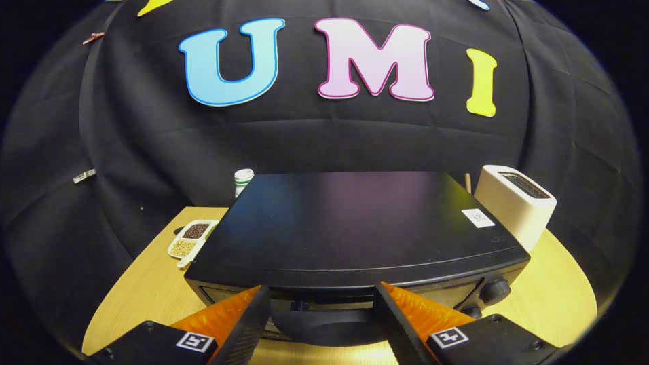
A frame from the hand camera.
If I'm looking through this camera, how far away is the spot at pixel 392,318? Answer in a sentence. Along the camera's viewing axis, the spot at pixel 392,318 is 3.7in out.
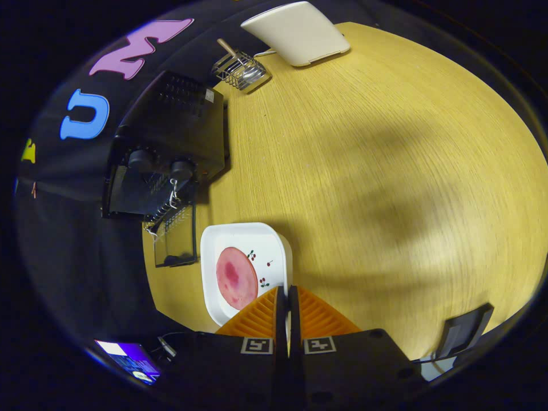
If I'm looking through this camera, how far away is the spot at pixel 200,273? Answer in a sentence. Along the camera's viewing axis, the spot at pixel 200,273 is 12.7in out.
